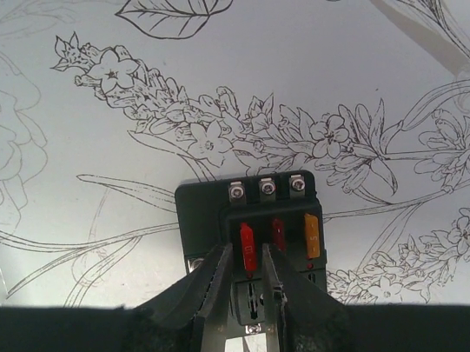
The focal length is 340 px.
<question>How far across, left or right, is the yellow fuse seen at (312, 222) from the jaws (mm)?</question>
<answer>Something like 34 millimetres to the right.</answer>
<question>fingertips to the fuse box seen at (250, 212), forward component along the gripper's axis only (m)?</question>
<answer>0.020 metres or so.</answer>
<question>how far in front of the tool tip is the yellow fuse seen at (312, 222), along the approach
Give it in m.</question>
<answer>It's 0.016 metres.</answer>
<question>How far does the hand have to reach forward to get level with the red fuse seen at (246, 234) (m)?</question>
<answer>0.008 metres along the approach axis.</answer>
